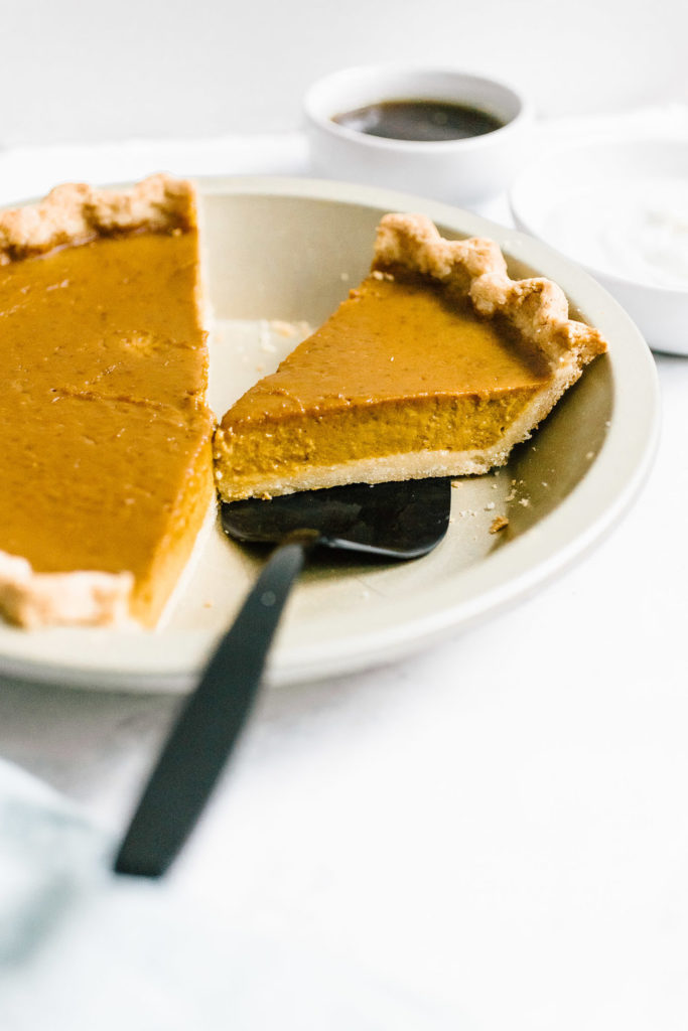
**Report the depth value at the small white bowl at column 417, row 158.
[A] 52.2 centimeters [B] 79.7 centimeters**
A

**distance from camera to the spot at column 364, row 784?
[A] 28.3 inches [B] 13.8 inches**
B

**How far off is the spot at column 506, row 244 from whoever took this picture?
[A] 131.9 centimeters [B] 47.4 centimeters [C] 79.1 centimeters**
B

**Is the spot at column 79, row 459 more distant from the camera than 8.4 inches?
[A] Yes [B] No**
A

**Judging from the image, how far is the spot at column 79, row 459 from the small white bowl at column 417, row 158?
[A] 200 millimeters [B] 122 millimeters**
A

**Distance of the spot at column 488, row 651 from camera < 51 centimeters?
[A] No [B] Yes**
B

